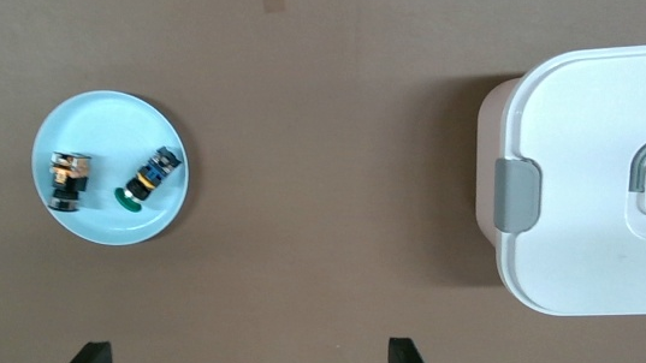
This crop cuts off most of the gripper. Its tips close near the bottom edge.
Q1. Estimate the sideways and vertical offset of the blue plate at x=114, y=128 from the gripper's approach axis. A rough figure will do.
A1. Left by 0.19 meters and up by 0.08 meters.

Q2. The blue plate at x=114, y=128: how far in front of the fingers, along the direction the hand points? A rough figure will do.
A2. Roughly 0.40 meters.

